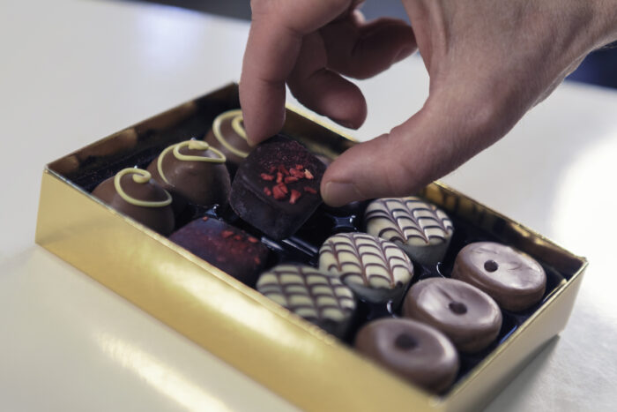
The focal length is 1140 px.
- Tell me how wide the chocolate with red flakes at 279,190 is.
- approx. 30mm
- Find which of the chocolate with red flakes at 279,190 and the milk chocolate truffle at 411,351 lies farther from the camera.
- the chocolate with red flakes
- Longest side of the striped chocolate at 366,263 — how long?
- approx. 31mm
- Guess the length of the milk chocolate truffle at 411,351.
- approx. 30mm
